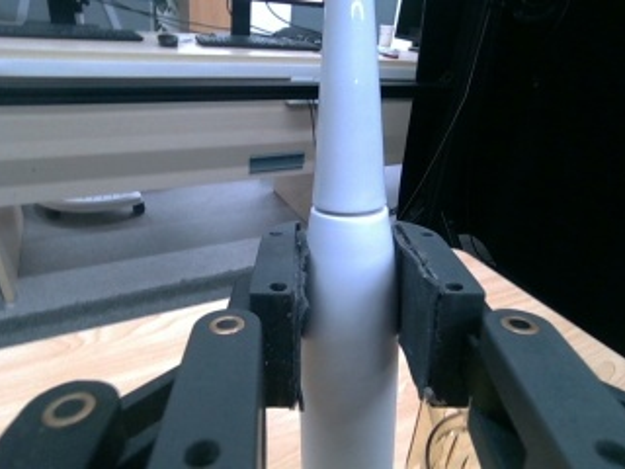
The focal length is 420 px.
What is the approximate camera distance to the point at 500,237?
143.4 centimetres

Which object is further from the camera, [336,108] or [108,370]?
[108,370]

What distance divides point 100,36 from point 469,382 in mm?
1475

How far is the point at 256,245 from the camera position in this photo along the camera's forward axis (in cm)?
163.8

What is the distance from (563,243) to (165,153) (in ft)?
3.916

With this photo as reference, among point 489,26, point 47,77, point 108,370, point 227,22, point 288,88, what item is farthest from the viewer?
point 227,22

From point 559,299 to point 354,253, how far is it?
1.389m

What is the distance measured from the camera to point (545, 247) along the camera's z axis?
1.277 metres

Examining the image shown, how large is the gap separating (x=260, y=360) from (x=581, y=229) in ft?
4.360

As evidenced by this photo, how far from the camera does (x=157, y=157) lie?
1.258m

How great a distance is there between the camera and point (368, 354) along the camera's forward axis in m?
0.095

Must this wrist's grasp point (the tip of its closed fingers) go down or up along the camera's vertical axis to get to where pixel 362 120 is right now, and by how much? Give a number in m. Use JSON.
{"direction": "up", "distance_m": 0.031}

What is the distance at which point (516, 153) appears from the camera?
1.323 metres

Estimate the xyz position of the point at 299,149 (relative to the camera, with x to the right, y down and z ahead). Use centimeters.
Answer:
(-4.5, -29.3, 146.0)

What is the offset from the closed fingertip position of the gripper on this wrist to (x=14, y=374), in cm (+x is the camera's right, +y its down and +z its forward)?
(-26.0, 11.2, 23.6)

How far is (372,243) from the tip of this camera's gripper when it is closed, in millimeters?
22

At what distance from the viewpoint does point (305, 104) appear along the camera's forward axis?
1.381m

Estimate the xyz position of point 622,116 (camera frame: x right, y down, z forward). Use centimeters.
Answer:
(74.5, -28.5, 102.9)

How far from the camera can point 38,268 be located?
1373 millimetres

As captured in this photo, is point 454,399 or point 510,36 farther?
point 510,36

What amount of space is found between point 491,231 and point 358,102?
1509mm

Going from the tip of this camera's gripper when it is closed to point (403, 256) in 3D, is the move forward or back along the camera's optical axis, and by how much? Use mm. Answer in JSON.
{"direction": "back", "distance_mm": 20}

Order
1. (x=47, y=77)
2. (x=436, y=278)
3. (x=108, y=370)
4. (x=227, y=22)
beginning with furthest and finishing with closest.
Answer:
(x=227, y=22) → (x=47, y=77) → (x=108, y=370) → (x=436, y=278)

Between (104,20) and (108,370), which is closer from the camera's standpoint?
(108,370)

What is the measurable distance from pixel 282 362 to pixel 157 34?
1558mm

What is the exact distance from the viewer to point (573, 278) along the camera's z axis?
1212mm

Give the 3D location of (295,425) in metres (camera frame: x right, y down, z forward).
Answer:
(-0.013, 0.152, 0.337)
